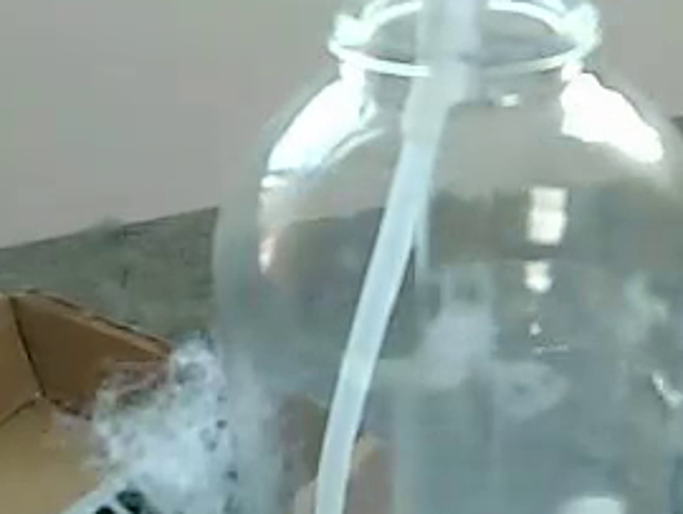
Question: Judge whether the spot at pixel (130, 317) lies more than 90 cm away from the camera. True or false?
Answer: False

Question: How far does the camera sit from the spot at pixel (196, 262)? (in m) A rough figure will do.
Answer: 0.43

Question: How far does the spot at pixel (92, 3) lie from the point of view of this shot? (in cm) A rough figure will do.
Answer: 42

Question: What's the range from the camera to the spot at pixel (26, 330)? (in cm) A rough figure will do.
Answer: 36

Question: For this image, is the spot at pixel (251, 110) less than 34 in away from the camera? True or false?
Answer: True

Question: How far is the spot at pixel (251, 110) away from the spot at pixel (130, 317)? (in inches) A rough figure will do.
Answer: 4

